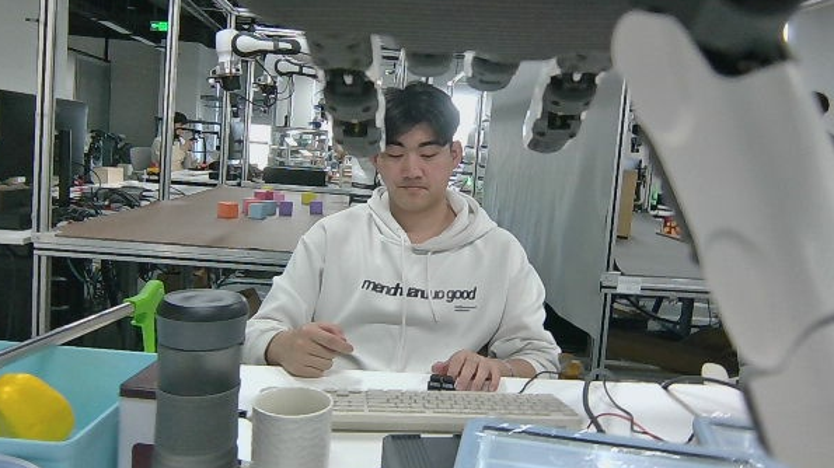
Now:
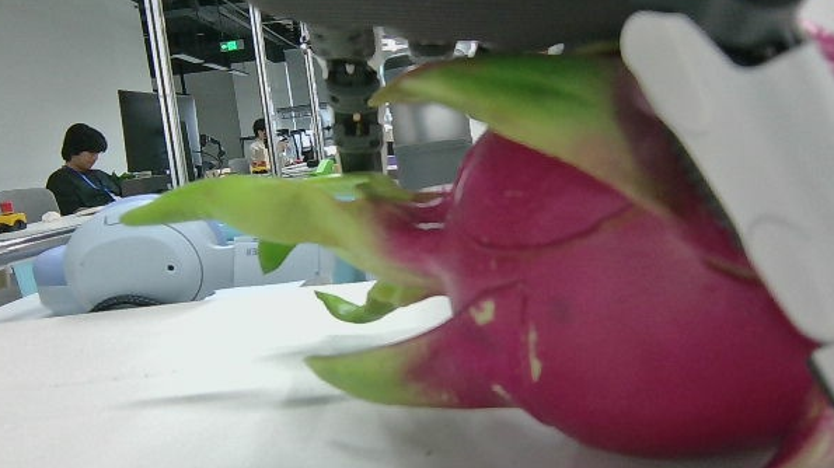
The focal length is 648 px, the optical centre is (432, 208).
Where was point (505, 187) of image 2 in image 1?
out of view
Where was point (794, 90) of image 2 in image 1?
moved
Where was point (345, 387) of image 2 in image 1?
out of view
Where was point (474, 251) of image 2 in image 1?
out of view
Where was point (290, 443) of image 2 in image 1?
out of view
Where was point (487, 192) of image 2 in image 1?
out of view
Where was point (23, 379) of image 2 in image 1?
out of view
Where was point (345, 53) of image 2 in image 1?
moved
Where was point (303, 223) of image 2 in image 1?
out of view
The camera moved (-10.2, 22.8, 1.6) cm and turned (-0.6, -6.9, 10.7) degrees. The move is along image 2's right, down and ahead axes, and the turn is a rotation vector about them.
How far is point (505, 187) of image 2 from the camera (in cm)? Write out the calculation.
Match in image 1: out of view, so can't triangulate
Estimated depth ~ 12.1 cm
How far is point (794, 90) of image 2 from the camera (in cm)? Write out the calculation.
Match in image 1: it moved, so can't triangulate
Estimated depth ~ 7.2 cm
